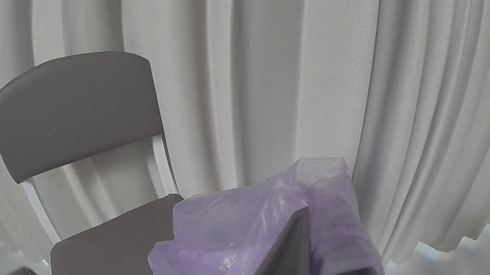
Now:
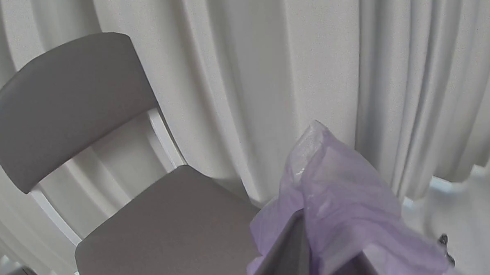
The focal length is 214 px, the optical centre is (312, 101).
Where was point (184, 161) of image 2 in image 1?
[176, 190]
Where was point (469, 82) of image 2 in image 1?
[469, 157]
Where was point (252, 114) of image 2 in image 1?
[253, 168]
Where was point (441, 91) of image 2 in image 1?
[440, 165]
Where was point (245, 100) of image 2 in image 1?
[248, 154]
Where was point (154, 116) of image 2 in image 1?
[157, 142]
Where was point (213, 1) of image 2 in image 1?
[235, 60]
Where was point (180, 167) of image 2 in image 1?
[171, 196]
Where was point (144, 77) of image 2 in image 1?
[155, 105]
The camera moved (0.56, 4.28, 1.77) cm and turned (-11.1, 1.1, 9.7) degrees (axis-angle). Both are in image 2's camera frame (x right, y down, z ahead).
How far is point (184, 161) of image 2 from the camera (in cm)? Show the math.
In image 1: (176, 190)
Lens distortion: too large to triangulate
Depth ≈ 52.2 cm
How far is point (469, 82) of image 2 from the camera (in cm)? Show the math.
In image 1: (469, 157)
Lens distortion: too large to triangulate
Depth ≈ 63.8 cm
